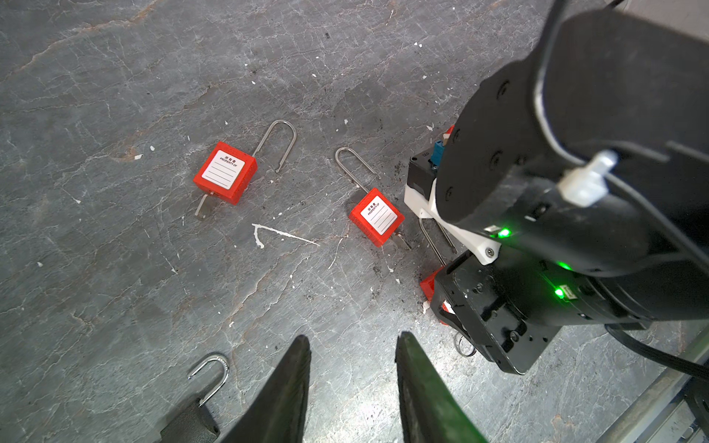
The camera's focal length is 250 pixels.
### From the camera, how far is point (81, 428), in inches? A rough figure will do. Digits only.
7

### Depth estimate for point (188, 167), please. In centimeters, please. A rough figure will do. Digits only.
25

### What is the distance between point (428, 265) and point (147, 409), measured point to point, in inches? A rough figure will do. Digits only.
11

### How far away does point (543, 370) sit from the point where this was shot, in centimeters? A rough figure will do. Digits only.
27

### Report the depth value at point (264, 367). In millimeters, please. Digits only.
219

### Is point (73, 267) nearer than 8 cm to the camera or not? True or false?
False.

